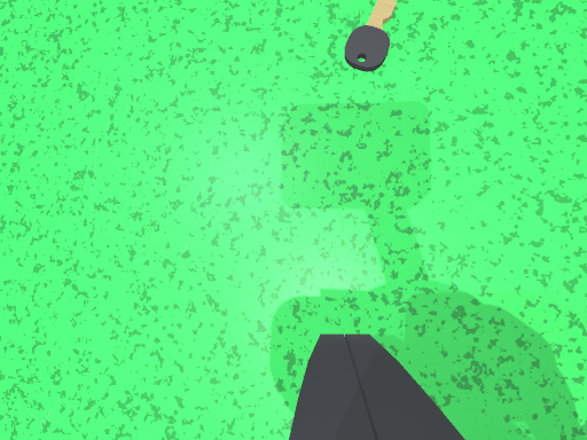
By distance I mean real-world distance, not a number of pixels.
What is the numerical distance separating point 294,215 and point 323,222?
0.046 ft

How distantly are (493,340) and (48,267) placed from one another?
0.21 metres

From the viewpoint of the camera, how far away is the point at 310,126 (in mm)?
141

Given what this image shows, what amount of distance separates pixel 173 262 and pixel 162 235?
0.57 inches

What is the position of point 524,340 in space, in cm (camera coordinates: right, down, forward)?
(9.3, 4.8, 12.2)

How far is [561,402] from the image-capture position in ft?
0.39

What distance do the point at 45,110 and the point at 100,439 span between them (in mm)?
168

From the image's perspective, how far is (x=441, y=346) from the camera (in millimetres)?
126

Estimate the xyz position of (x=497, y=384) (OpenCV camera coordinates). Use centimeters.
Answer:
(8.2, 6.6, 12.2)

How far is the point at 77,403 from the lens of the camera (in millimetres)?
146

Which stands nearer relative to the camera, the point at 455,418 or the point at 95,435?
the point at 455,418

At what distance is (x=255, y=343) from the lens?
0.14m

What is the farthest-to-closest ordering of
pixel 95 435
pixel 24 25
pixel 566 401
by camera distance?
1. pixel 24 25
2. pixel 95 435
3. pixel 566 401

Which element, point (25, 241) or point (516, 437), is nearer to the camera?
point (516, 437)

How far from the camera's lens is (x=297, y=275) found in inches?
5.37

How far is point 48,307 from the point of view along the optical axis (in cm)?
15.2

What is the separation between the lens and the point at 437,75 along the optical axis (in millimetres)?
135
